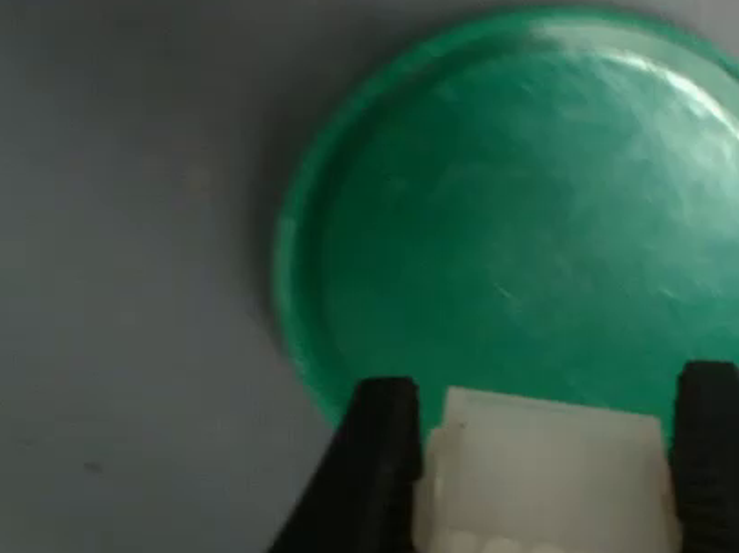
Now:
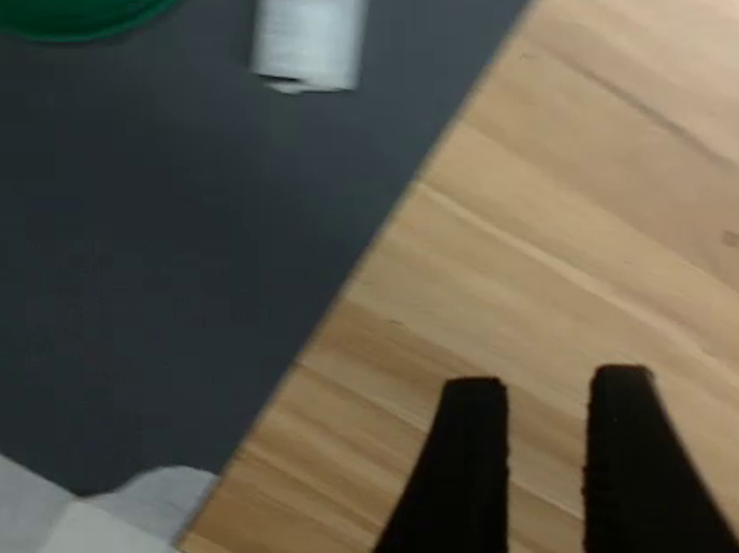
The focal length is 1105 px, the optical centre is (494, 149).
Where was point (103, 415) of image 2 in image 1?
out of view
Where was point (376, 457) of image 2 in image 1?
out of view
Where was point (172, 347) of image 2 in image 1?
out of view
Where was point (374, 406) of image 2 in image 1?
out of view
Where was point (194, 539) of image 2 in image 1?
out of view
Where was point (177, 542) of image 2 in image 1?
out of view
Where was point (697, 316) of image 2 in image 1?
out of view
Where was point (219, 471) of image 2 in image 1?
out of view
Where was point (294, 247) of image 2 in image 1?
out of view
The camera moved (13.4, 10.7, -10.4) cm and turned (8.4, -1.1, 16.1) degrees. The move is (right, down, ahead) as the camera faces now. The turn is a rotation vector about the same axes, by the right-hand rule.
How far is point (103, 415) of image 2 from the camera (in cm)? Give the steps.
Same point in image 1: out of view, so can't triangulate
Estimated depth ~ 30.6 cm
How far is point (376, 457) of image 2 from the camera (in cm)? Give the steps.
Same point in image 1: out of view, so can't triangulate
Estimated depth ~ 31.4 cm
